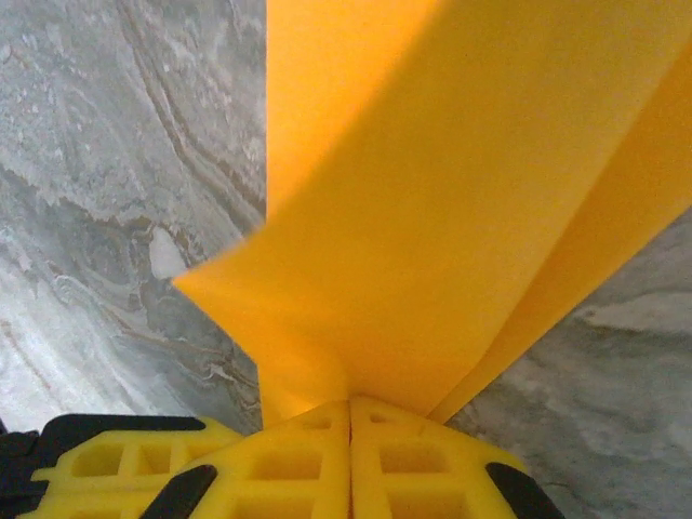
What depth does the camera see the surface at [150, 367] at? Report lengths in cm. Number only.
15.5

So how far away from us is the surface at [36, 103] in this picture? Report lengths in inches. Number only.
5.8

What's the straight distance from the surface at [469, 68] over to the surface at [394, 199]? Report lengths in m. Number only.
0.024

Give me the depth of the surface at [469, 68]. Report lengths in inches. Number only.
2.4

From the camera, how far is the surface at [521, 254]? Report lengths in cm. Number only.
6.6

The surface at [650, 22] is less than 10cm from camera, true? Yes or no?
Yes

